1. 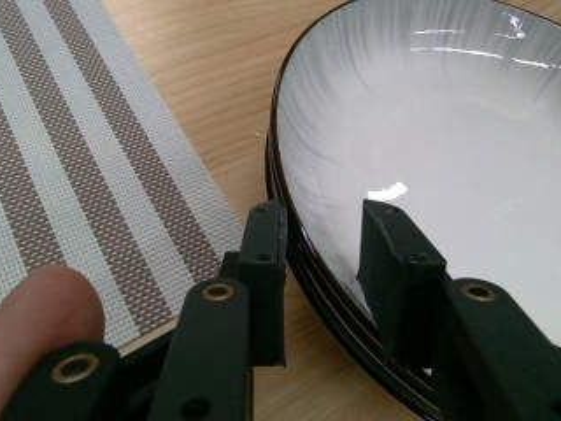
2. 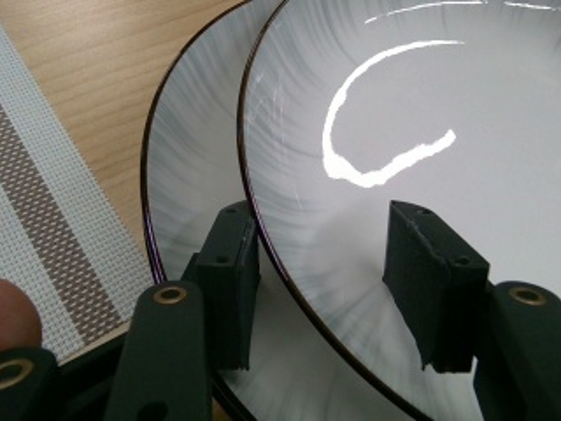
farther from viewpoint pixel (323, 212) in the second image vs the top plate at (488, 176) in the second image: The top plate at (488, 176) in the second image.
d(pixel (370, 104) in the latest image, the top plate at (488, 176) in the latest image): 2.0 in.
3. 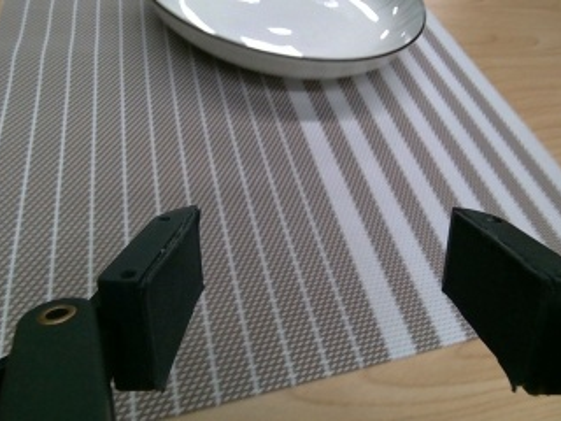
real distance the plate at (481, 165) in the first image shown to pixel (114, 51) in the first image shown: 7.0 in.
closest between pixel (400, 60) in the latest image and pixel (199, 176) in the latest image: Pixel (199, 176) in the latest image.
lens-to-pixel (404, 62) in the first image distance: 6.9 in.
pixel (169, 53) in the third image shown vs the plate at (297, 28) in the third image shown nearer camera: Pixel (169, 53) in the third image shown.
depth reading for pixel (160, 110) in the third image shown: 7.6 in.
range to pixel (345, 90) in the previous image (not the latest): 5.9 in.
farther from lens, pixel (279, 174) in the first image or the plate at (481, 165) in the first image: The plate at (481, 165) in the first image.
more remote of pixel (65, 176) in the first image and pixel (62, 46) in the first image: Pixel (62, 46) in the first image.
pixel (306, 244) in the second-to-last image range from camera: 4.2 in.
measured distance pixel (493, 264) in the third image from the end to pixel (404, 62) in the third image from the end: 3.9 in.
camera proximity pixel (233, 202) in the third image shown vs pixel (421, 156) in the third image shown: Pixel (233, 202) in the third image shown.
